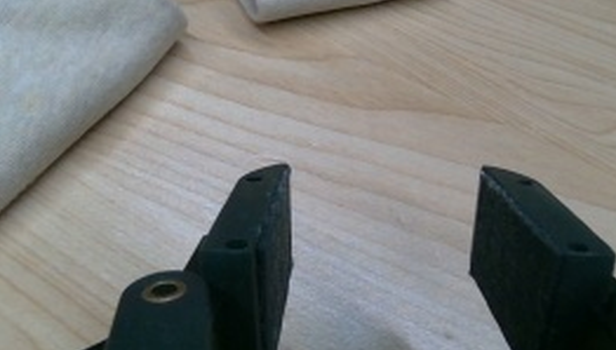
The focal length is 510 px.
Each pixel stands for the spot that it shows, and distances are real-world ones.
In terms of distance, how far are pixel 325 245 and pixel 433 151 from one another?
0.049 m

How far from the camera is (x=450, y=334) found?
125 millimetres

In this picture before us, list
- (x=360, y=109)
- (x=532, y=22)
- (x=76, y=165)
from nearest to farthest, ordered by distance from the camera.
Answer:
(x=76, y=165) → (x=360, y=109) → (x=532, y=22)

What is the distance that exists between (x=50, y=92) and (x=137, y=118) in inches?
0.95

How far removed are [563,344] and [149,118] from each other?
12.7 centimetres

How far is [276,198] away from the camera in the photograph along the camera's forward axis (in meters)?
0.090

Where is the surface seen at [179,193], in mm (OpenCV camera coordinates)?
(-35, 5, 143)

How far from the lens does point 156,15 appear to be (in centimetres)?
16.0

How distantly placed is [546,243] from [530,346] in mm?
17

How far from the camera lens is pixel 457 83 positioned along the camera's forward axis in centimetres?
17.9

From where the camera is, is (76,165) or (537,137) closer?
(76,165)

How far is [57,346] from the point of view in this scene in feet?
0.384

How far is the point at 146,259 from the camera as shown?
131mm

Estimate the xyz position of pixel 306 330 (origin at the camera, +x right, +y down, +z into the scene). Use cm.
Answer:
(0.0, 3.8, 12.3)

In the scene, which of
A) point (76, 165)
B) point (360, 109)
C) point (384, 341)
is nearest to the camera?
point (384, 341)

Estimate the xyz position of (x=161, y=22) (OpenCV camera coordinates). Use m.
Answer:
(-0.045, -0.047, 0.162)

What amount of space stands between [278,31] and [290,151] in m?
0.054

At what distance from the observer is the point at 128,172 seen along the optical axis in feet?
0.477

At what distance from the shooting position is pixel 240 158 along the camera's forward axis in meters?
0.151

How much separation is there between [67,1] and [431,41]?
0.397 ft

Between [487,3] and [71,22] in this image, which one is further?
[487,3]

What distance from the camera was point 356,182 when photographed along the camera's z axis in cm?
15.0

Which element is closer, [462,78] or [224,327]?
[224,327]
